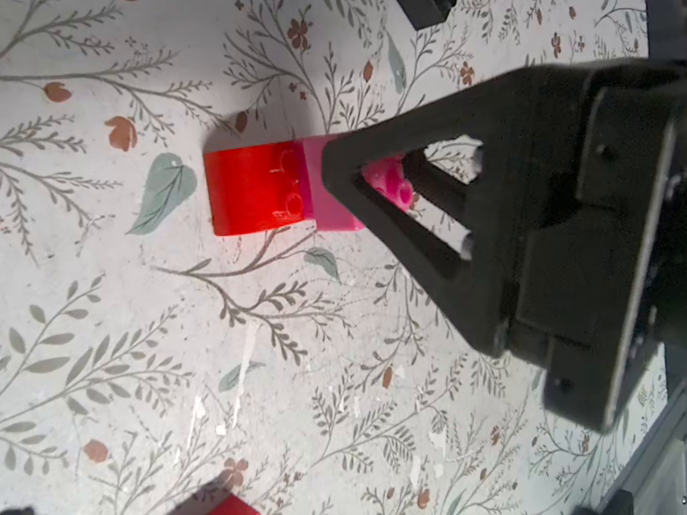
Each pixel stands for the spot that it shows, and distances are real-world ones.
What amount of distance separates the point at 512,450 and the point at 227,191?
0.297m

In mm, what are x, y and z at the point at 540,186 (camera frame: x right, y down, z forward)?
(43, -15, 124)

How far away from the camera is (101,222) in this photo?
0.181 m

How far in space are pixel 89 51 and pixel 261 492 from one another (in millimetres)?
182

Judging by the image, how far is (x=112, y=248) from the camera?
0.605 feet

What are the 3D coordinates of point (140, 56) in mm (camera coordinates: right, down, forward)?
(-74, -68, 187)

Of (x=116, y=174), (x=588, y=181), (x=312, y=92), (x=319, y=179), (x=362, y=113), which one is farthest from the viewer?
(x=362, y=113)

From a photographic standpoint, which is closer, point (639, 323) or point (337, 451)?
point (639, 323)

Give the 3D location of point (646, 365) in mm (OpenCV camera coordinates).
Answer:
(69, 23, 134)

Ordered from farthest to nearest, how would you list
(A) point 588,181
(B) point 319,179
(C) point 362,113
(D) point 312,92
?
1. (C) point 362,113
2. (D) point 312,92
3. (B) point 319,179
4. (A) point 588,181

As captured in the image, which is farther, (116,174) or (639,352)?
(116,174)

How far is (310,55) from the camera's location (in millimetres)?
246

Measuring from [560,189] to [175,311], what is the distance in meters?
0.142

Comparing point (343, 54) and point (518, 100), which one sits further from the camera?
point (343, 54)

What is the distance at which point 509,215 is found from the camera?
130 millimetres

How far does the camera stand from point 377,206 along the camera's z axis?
175 mm

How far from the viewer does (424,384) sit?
323mm

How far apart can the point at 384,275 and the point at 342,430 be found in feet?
0.251

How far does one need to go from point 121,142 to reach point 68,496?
0.115 m

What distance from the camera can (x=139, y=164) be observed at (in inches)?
7.46

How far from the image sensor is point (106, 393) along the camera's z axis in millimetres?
187

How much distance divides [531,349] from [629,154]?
54 millimetres

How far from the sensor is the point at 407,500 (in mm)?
318
